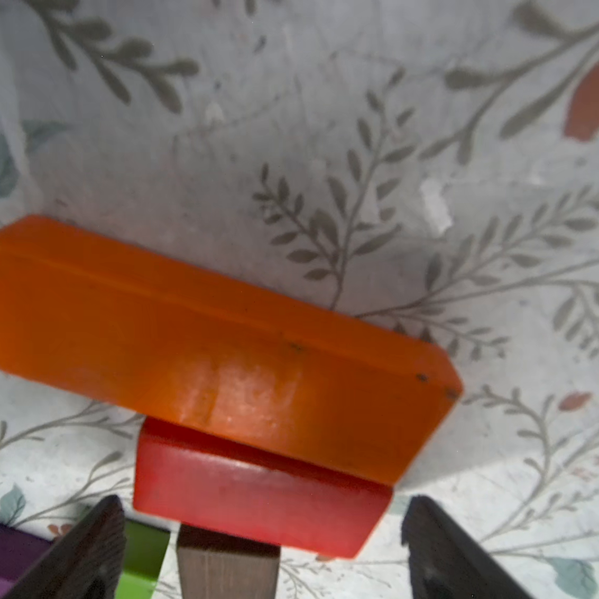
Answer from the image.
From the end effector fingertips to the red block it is 1.4 centimeters.
